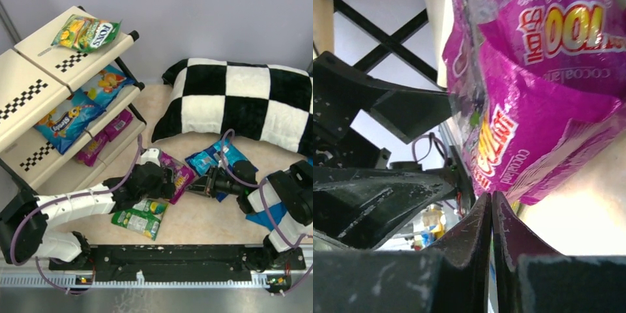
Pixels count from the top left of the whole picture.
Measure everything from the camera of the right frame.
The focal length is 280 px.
closer to viewer the point at (542, 223) vs the magenta bag at (550, 97): The magenta bag at (550, 97)
the point at (317, 200) or the point at (489, 135) in front: The point at (489, 135)
farther from viewpoint the point at (503, 140) vs the point at (499, 184): The point at (499, 184)
front-most of the point at (403, 285), the point at (385, 241): The point at (403, 285)
